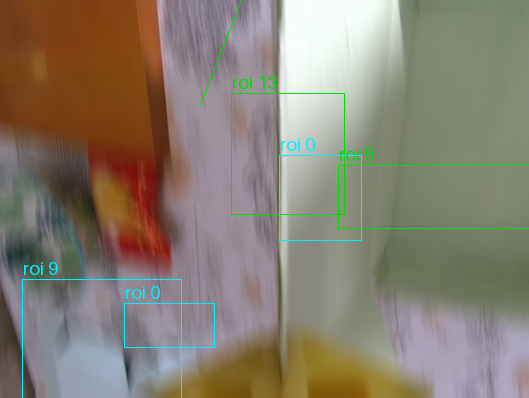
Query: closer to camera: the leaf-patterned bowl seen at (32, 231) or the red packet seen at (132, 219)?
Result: The red packet
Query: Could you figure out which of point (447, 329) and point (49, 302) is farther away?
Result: Point (49, 302)
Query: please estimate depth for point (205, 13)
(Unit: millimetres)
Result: 244 mm
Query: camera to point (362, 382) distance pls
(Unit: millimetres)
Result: 69 mm
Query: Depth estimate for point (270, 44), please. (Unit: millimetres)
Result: 234 mm
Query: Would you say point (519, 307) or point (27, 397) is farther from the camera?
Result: Point (27, 397)
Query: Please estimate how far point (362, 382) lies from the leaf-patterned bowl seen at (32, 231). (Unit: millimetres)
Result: 387 mm
